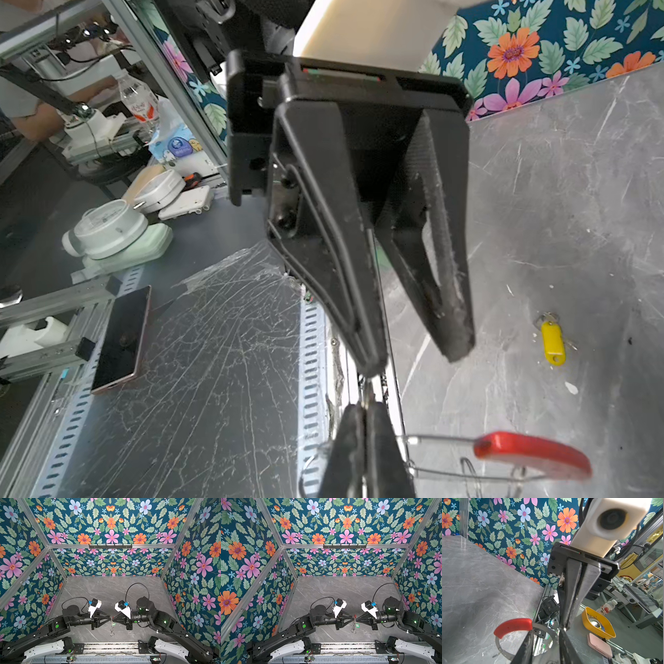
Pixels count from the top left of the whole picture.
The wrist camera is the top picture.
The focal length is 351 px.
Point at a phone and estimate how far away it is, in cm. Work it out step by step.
Location: (123, 340)
Edge pixels: (112, 386), (137, 290)
Size in pixels = √((137 - 112)² + (386 - 290)²) = 99 px
Real size ≈ 15.7 cm
Distance = focal length · real size / size in pixels = 351 · 15.7 / 99 = 55.7 cm
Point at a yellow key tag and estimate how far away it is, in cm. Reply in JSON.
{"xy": [552, 342], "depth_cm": 41.3}
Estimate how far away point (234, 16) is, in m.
0.200
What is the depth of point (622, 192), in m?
0.522
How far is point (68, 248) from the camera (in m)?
0.648
